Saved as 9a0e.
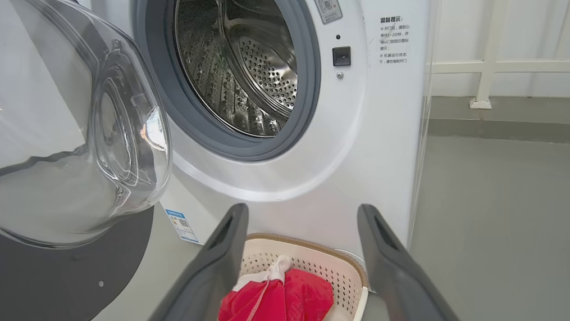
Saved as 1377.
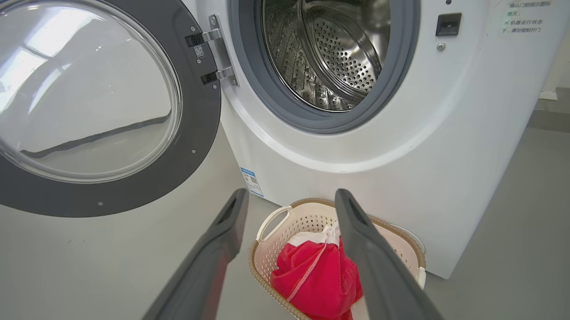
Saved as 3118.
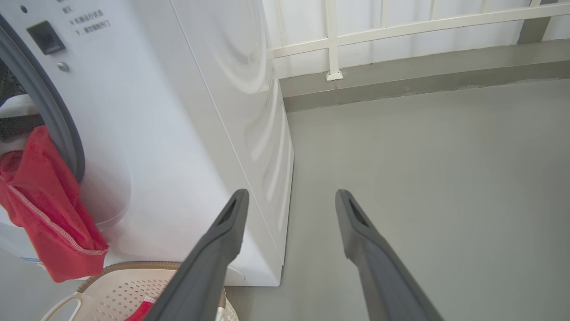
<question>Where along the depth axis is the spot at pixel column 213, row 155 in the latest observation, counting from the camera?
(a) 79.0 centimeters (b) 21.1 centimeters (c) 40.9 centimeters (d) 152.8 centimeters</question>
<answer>b</answer>
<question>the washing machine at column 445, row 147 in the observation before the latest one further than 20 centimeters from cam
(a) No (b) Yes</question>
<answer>b</answer>
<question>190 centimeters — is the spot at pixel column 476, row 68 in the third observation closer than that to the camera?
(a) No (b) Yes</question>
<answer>b</answer>
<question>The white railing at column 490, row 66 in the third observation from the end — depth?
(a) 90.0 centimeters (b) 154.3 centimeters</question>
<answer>a</answer>
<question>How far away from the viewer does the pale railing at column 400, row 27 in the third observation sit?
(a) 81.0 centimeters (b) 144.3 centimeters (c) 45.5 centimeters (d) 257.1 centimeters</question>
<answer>a</answer>
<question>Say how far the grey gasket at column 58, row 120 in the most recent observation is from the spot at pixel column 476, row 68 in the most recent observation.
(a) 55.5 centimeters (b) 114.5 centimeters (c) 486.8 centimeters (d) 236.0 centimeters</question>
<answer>b</answer>
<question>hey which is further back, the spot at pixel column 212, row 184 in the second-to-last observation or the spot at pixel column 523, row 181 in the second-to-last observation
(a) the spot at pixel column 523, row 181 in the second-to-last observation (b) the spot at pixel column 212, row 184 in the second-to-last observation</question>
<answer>b</answer>
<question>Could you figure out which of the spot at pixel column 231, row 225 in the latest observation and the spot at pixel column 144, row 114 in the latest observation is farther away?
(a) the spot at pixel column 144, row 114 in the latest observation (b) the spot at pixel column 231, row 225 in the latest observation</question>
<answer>a</answer>
